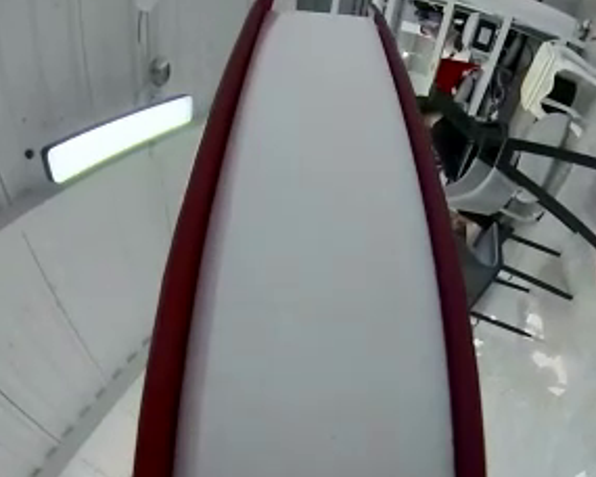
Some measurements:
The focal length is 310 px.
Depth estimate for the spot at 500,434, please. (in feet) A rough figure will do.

Its depth is about 4 ft.

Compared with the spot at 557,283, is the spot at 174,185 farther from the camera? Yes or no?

Yes.

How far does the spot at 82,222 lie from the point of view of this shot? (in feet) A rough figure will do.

It's about 7 ft away.

